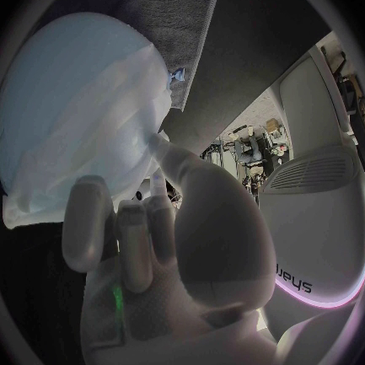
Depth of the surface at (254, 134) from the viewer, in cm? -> Roughly 208.2cm.
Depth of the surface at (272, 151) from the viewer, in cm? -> Roughly 196.6cm.
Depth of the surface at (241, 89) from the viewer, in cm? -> Roughly 19.7cm.
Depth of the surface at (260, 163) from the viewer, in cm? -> Roughly 227.6cm.
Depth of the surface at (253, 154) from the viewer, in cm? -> Roughly 220.3cm.
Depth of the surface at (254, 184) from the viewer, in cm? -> Roughly 272.2cm.
